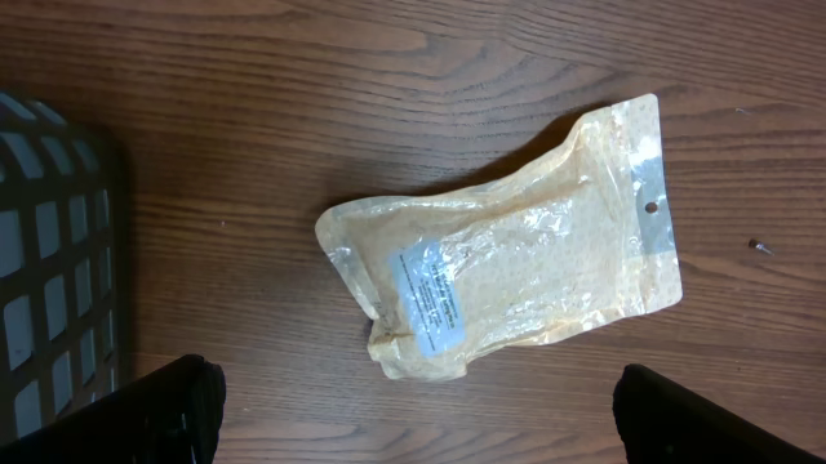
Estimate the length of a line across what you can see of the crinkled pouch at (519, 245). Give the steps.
Physical size ≈ 22.1 cm
Opposite edges: (358, 300), (665, 197)
Size in pixels = √((665 − 358)² + (300 − 197)²) = 324 px
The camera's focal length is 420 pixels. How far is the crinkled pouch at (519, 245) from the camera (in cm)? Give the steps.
Depth = focal length × physical size / size in pixels = 420 × 22.1 / 324 = 28.6 cm
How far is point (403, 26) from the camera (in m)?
0.260
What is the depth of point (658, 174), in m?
0.280
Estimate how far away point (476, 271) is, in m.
0.263
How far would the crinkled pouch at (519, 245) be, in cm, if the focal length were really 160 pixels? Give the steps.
Depth = focal length × physical size / size in pixels = 160 × 22.1 / 324 = 10.9 cm
